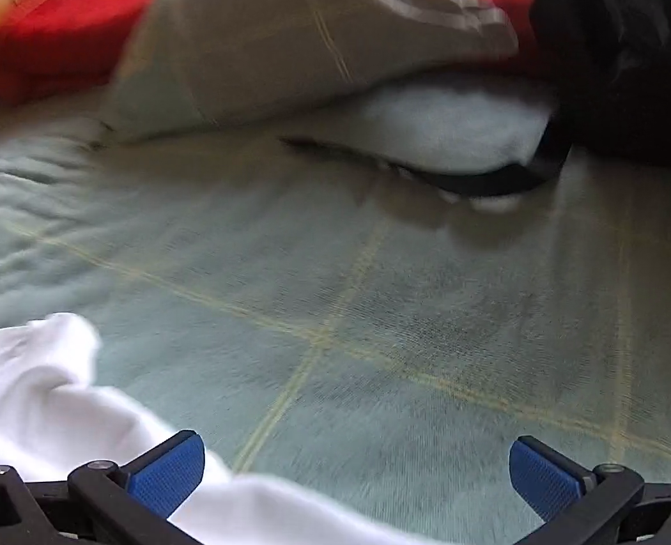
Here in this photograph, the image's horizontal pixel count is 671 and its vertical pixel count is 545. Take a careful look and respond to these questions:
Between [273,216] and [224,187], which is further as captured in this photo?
[224,187]

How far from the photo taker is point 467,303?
9.78 inches

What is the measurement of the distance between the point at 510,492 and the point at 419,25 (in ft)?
1.14

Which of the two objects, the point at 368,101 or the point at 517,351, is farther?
the point at 368,101

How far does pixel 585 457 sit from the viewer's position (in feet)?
0.57

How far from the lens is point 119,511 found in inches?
2.58

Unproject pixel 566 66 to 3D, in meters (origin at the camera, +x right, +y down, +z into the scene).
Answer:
(0.163, -0.154, 0.294)

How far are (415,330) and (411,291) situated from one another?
0.094 feet

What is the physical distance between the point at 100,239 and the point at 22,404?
174 mm

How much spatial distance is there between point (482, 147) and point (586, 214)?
0.328 feet

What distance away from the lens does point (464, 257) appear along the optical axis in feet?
0.90

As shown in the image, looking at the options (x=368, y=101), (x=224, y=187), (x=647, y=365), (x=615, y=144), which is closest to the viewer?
(x=647, y=365)

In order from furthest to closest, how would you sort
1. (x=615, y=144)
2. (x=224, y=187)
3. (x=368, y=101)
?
(x=368, y=101)
(x=224, y=187)
(x=615, y=144)

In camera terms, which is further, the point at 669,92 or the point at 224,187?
the point at 224,187

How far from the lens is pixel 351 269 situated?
282mm

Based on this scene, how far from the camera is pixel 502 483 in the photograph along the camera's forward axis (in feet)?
0.57

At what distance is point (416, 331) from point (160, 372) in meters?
0.14

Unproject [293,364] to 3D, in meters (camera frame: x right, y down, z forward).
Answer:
(-0.022, 0.046, 0.237)

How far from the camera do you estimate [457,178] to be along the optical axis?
12.29 inches

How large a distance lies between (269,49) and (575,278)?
1.067ft

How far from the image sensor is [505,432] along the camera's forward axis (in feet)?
0.63

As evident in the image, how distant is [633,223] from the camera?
27.3 centimetres

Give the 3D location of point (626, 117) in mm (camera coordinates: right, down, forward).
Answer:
(191, -109, 264)
